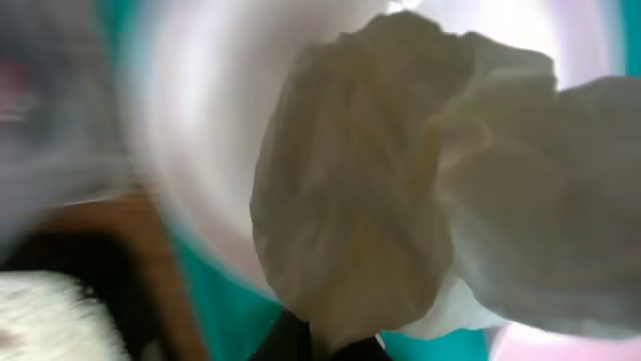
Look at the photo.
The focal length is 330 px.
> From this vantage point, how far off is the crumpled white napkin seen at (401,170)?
about 8.3 cm
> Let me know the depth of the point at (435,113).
about 8.4 cm
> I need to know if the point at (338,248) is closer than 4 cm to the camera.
no
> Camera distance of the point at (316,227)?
about 8.4 cm
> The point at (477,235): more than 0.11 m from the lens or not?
no
